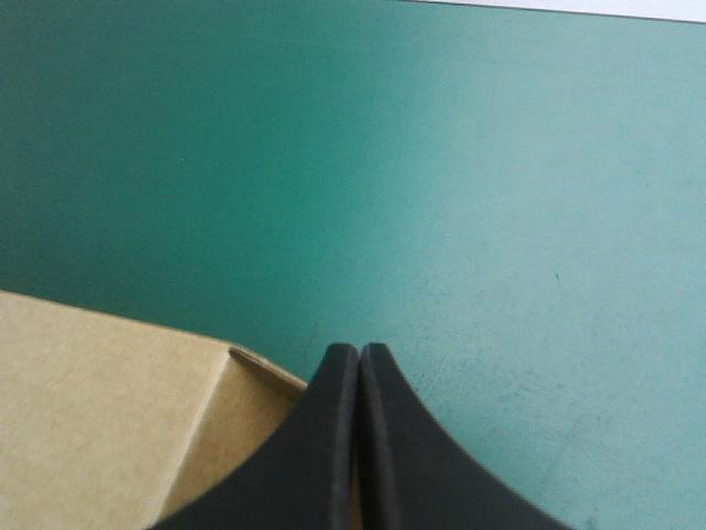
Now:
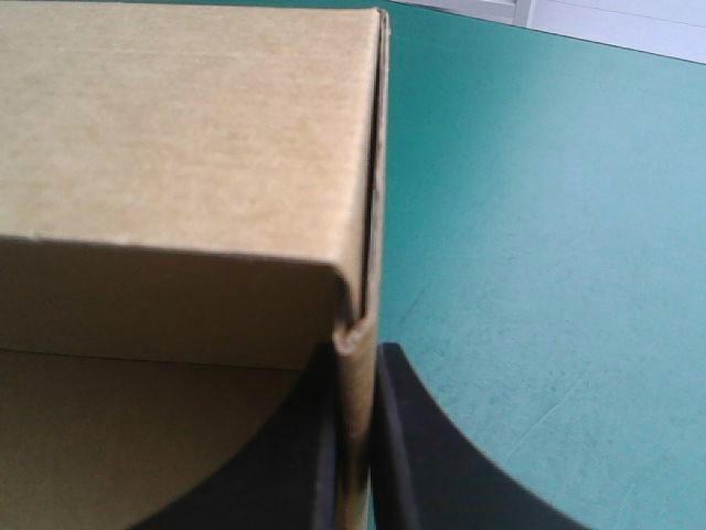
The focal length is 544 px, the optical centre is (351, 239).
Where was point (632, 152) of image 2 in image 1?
[486, 144]
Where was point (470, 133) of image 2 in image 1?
[346, 156]
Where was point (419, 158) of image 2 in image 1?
[306, 197]
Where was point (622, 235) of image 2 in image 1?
[473, 244]
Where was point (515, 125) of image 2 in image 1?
[385, 135]
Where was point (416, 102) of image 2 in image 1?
[296, 130]
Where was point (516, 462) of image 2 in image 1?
hidden
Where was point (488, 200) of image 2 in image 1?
[366, 230]
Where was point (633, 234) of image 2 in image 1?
[482, 241]
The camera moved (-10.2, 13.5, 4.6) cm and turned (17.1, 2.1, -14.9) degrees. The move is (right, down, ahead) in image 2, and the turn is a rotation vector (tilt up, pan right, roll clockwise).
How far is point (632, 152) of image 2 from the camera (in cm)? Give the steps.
Same point in image 1: (486, 144)
Lens distortion: small
Without the rotation = (486, 144) rotated by (-17.1, -2.1, 14.9) degrees = (464, 341)
Disparity in y = 341 - 152 = 189 px
Pixels from centre = 341 - 239 = 102 px
Depth = (focal length · move down - pixels from centre · move ahead) / disparity = (544 · 13.5 - 102 · 4.6) / 189 = (7344 - 469.2) / 189 = 6874.8 / 189 = 36.4 cm
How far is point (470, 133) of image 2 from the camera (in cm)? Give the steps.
Same point in image 1: (346, 156)
Lens distortion: small
Without the rotation = (346, 156) rotated by (-17.1, -2.1, 14.9) degrees = (327, 317)
Disparity in y = 317 - 133 = 184 px
Pixels from centre = 317 - 239 = 78 px
Depth = (focal length · move down - pixels from centre · move ahead) / disparity = (544 · 13.5 - 78 · 4.6) / 184 = (7344 - 358.8) / 184 = 6985.2 / 184 = 38.0 cm
